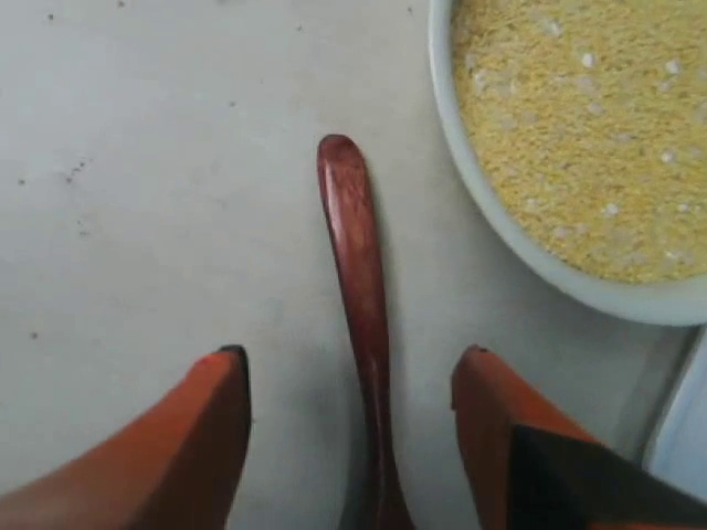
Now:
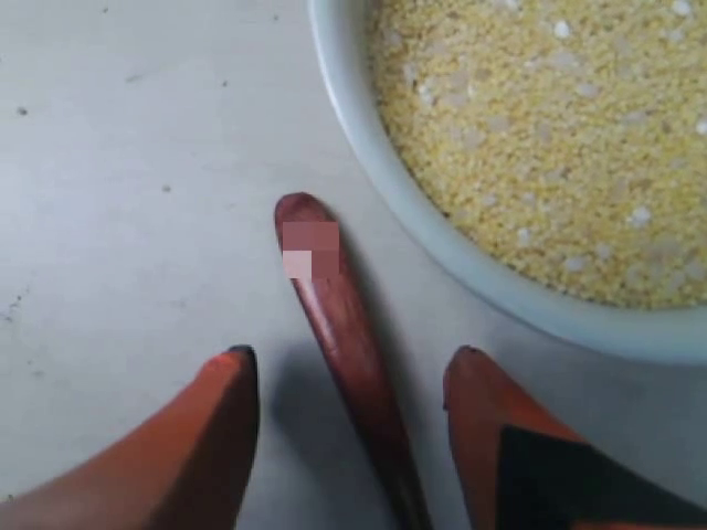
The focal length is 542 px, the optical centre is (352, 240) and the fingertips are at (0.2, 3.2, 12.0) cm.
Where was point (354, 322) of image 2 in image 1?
[368, 250]
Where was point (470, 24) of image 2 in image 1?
[521, 37]
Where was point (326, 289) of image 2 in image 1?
[351, 220]
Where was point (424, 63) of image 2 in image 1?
[481, 57]
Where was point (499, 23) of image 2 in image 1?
[543, 42]
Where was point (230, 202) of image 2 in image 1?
[282, 127]
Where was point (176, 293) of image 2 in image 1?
[217, 190]
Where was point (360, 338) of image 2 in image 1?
[370, 264]
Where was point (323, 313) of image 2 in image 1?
[344, 237]
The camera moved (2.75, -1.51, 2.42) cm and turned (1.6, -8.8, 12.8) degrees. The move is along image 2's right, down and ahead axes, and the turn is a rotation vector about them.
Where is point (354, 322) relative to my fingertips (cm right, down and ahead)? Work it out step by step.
Match in image 1: (368, 250)
Lens distortion: small
Without the rotation = (368, 250) rotated by (-1.6, 8.8, -12.8) degrees = (455, 252)
Parallax in x = 455 - 354 = 101 px
Pixels from centre = 455 - 352 = 103 px
Depth = (focal length × move right - pixels from centre × move ahead) / parallax = (542 × 2.75 - 103 × 2.42) / 101 = (1490.5 - 249.26) / 101 = 1241.24 / 101 = 12.3 cm
Right of the camera = (x - centre x) × depth / focal length = (354 - 352) × 12.3 / 542 = 0.0 cm
Down from the camera = (y - centre y) × depth / focal length = (322 - 240) × 12.3 / 542 = 1.9 cm
Offset = (right, down, depth) - fingertips = (0.0, 1.9, 12.3) - (0.2, 3.2, 12.0) = (-0.2, -1.3, 0.3) cm
Between the fingers? maybe
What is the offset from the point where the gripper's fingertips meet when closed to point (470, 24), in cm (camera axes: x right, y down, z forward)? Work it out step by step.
Match in image 1: (521, 37)
Lens distortion: small
Without the rotation = (521, 37) rotated by (-1.6, 8.8, -12.8) degrees = (563, 0)
Parallax in x = 563 - 470 = 93 px
Pixels from centre = 563 - 352 = 211 px
Depth = (focal length × move right - pixels from centre × move ahead) / parallax = (542 × 2.75 - 211 × 2.42) / 93 = (1490.5 - 510.62) / 93 = 979.88 / 93 = 10.5 cm
Right of the camera = (x - centre x) × depth / focal length = (470 - 352) × 10.5 / 542 = 2.3 cm
Down from the camera = (y - centre y) × depth / focal length = (24 - 240) × 10.5 / 542 = -4.2 cm
Offset = (right, down, depth) - fingertips = (2.3, -4.2, 10.5) - (0.2, 3.2, 12.0) = (2.1, -7.4, -1.5) cm
Between the fingers? no
